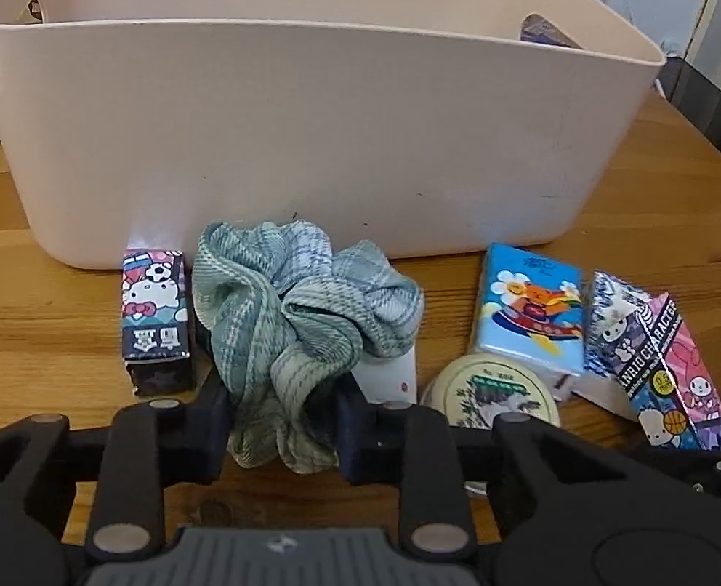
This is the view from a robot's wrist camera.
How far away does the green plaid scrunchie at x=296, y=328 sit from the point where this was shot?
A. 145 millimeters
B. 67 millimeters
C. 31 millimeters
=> A
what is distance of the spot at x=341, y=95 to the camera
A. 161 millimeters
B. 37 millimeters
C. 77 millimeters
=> A
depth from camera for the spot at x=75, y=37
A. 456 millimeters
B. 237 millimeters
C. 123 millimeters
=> C
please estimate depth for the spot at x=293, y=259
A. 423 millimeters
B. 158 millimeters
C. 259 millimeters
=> B
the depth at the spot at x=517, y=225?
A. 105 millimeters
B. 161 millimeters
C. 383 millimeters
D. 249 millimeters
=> D
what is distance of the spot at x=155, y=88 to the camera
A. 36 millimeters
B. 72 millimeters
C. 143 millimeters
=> C
